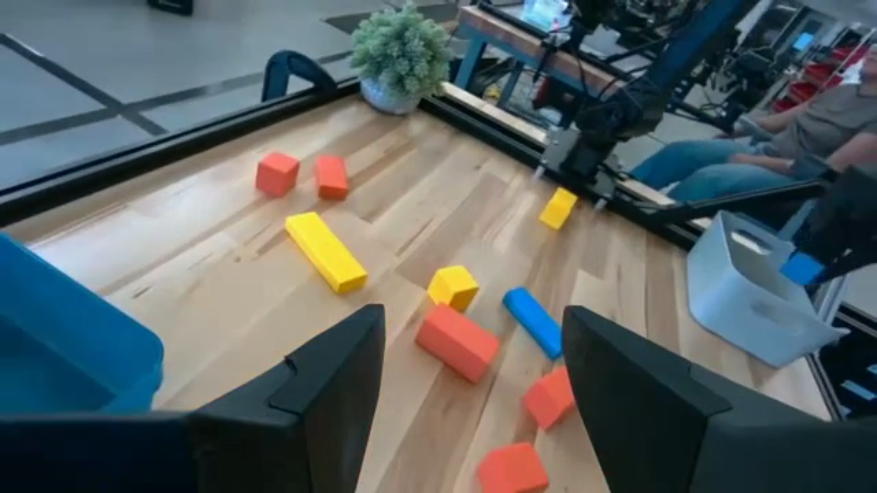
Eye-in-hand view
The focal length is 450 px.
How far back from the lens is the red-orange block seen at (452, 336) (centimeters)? Roughly 34.8 cm.
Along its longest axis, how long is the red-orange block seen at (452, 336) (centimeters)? Roughly 5.9 cm.
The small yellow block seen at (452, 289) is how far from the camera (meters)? Roughly 0.390 m.
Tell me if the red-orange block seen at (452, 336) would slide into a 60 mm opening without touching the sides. Yes.
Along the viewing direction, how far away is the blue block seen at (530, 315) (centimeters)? Roughly 42.5 cm.
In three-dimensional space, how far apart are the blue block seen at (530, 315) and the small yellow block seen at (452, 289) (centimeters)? Roughly 8.8 cm.
